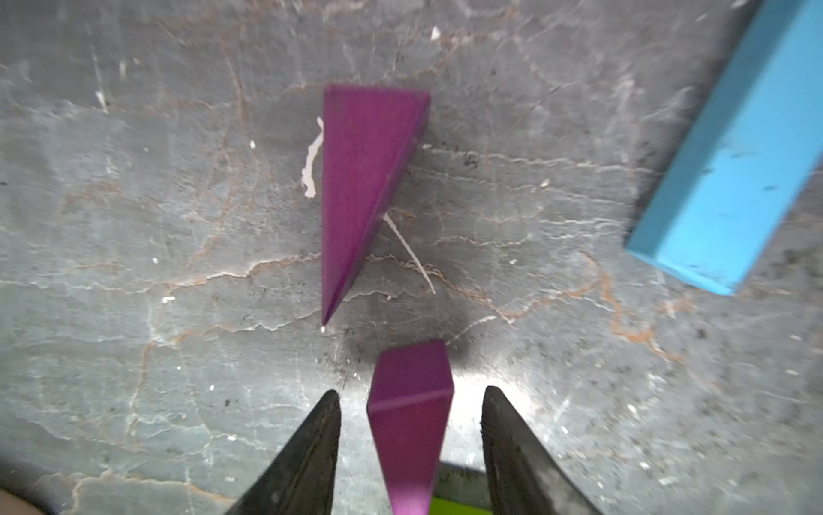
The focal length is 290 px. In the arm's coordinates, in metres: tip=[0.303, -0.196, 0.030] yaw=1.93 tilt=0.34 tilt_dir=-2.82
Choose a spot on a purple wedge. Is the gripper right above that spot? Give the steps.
Purple wedge: pixel (410, 424)
Where the gripper would land: (410, 408)
Error right in the image: about -0.001 m
Error up in the image: about 0.007 m (measured parallel to the ground, though from here the point appears below the landing spot)
Image right, in the arm's axes = (cos(yaw), sin(yaw)) = (cos(1.93), sin(1.93)) = (-0.352, 0.936)
Image up, in the arm's axes = (-sin(yaw), cos(yaw)) = (-0.936, -0.352)
Move = error right * image right + error up * image up = -0.001 * (-0.352, 0.936) + 0.007 * (-0.936, -0.352) = (-0.006, -0.003) m
Target = tip + move = (0.303, -0.196) + (-0.006, -0.003) = (0.297, -0.199) m
Distance to move = sqrt((-0.006)^2 + (-0.003)^2) = 0.007 m
Lined up (within 0.02 m)? 0.007 < 0.02, so yes
